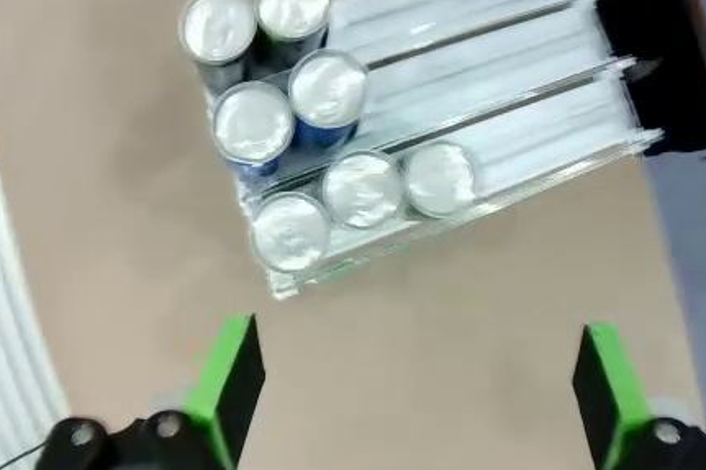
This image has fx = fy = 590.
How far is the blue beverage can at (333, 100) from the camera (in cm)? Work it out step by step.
Actual size ≈ 4.5 cm
Endpoints: (291, 96), (362, 103)
Size in pixels = √((362 - 291)² + (103 - 96)²) = 71 px
Depth = focal length × actual size / size in pixels = 590 × 4.5 / 71 = 37.4 cm
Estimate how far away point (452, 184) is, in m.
0.380
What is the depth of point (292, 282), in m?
0.480
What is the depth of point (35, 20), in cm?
45.9
